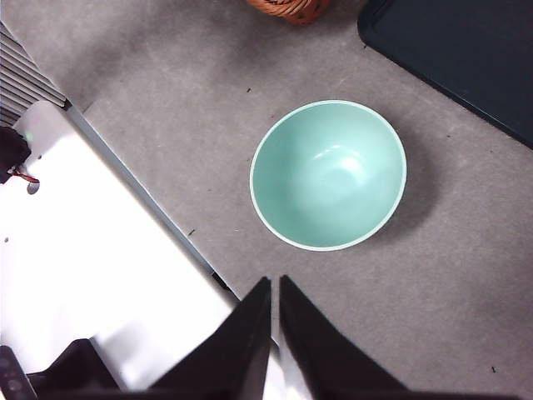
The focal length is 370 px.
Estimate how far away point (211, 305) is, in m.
0.346
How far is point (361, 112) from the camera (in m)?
0.298
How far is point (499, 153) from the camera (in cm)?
30.1
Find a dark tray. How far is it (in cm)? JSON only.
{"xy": [469, 47], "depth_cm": 32.6}
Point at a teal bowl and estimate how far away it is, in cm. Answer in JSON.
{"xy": [328, 174], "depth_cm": 34.0}
